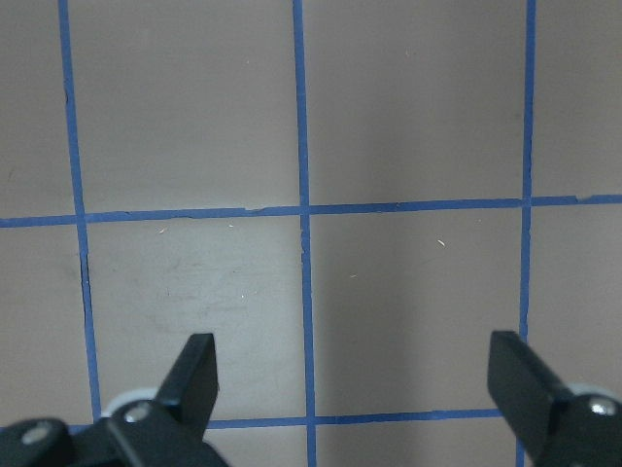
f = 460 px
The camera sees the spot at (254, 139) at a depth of 0.481 meters.
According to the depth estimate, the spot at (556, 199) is 0.494 meters from the camera.
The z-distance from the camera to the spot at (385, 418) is 0.516 meters.
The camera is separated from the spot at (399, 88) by 0.478 meters.
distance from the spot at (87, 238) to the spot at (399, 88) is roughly 0.370 meters
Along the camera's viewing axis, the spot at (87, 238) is 0.489 meters out.
